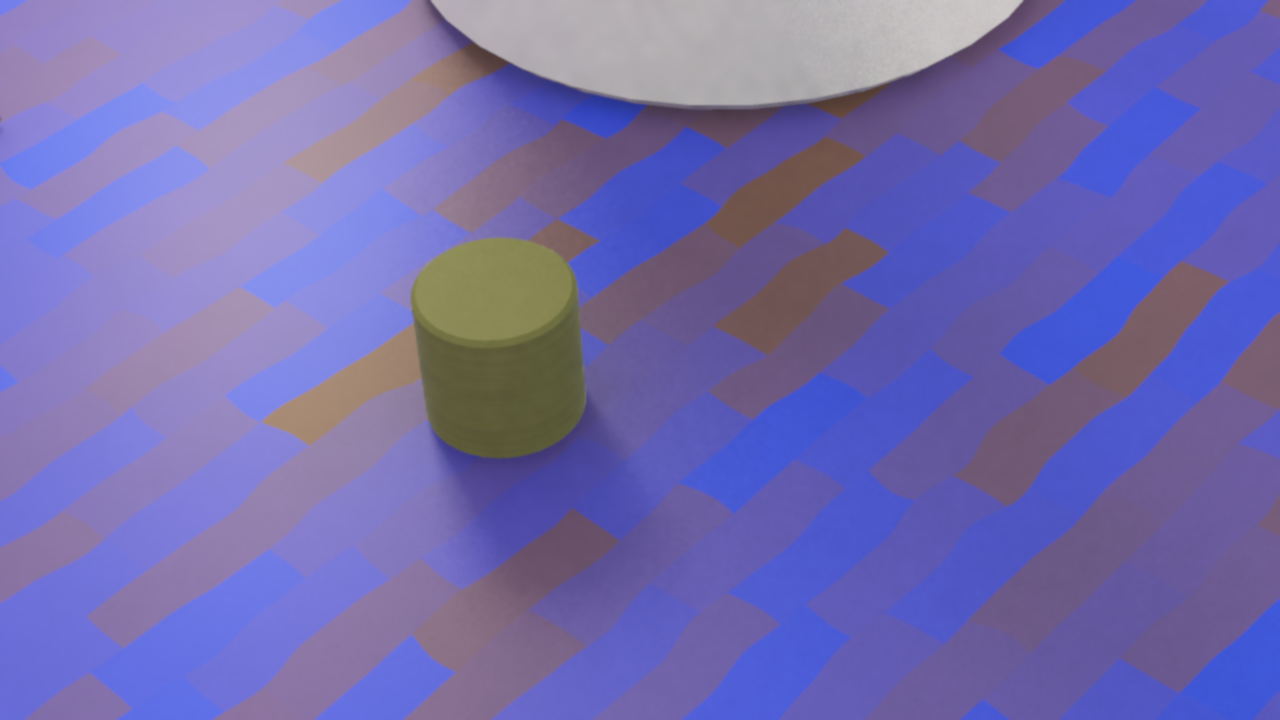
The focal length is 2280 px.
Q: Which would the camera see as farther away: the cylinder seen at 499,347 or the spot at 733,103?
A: The spot at 733,103.
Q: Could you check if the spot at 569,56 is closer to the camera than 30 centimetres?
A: No.
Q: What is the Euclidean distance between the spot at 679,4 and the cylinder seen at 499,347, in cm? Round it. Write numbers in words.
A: Ten centimetres.
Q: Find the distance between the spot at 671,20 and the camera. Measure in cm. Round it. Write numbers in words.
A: Forty-four centimetres.
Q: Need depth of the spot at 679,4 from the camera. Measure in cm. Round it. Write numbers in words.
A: Forty-four centimetres.
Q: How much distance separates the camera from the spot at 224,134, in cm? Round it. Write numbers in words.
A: Forty-six centimetres.
